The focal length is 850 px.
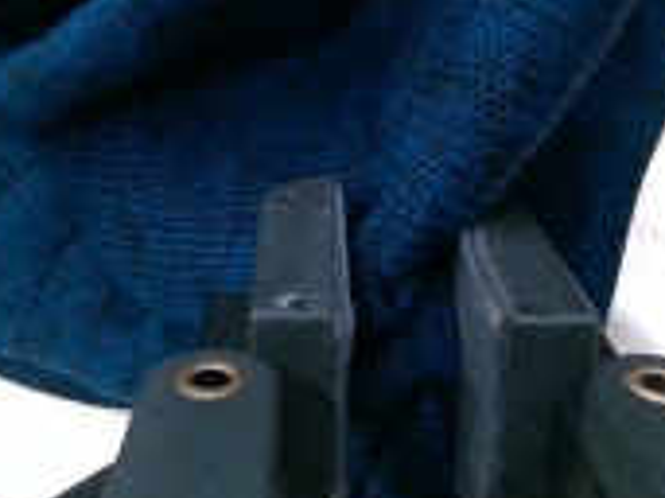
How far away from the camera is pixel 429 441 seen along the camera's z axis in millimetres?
91

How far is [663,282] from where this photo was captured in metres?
0.184

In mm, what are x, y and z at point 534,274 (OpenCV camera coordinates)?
(19, 2, 80)

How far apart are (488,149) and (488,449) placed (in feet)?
0.095

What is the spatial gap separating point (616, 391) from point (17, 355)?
125 mm

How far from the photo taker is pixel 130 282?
0.131m

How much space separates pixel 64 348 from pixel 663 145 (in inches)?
5.55

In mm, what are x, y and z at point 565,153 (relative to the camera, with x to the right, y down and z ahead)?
(27, -11, 99)

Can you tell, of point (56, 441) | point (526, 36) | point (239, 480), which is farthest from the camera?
point (56, 441)

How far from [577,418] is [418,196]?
2.8 centimetres

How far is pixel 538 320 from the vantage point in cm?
7.3

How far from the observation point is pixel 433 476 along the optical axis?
9.2 centimetres

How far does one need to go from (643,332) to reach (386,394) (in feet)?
0.343

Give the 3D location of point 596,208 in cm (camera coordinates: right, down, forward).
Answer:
(3.2, -0.5, 10.4)

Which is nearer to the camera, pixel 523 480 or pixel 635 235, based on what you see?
pixel 523 480

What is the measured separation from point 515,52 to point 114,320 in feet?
0.287

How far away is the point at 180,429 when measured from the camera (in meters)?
0.063

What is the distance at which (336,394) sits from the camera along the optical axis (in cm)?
7.6

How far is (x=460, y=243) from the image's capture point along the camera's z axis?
8.9cm

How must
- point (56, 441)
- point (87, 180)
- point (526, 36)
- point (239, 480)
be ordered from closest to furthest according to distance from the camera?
point (239, 480)
point (526, 36)
point (87, 180)
point (56, 441)

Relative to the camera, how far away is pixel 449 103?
0.087 m

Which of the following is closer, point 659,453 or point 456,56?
point 659,453
